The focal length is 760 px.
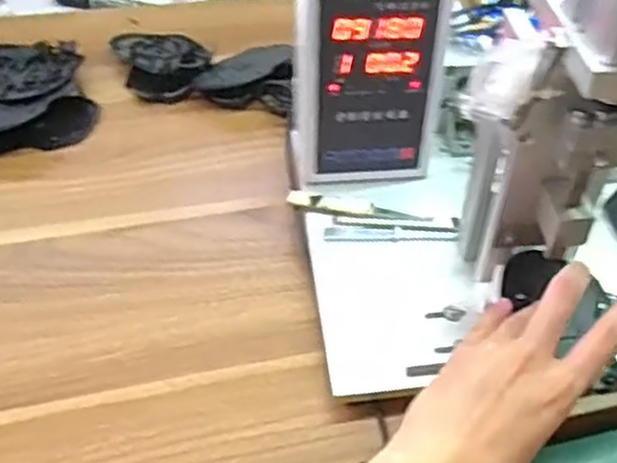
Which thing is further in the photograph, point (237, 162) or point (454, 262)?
point (237, 162)

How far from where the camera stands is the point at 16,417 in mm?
514

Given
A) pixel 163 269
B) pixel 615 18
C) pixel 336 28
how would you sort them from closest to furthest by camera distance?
pixel 615 18, pixel 336 28, pixel 163 269

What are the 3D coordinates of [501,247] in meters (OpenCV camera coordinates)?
(0.131, 0.011, 0.504)

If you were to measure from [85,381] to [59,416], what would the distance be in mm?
29

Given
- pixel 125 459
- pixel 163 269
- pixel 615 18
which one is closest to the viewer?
pixel 615 18

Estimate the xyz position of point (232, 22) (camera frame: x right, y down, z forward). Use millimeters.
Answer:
(-84, -235, 870)

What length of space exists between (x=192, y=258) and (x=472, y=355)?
276 millimetres

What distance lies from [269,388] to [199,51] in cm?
39.6

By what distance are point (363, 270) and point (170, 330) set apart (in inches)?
5.84

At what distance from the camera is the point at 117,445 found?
0.500 meters

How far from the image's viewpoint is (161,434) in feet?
1.655

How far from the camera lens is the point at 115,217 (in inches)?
26.42

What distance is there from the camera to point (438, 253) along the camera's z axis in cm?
57.0

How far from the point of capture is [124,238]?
631mm

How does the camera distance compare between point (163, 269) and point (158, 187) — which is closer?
point (163, 269)

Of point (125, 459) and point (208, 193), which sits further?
point (208, 193)

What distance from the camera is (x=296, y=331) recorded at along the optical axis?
562mm

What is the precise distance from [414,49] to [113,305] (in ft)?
0.959

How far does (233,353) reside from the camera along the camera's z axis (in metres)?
0.549

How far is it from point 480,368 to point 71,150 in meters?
0.450

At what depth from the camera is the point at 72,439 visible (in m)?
0.501

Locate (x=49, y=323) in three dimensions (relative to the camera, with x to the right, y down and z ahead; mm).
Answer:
(-188, 68, 567)
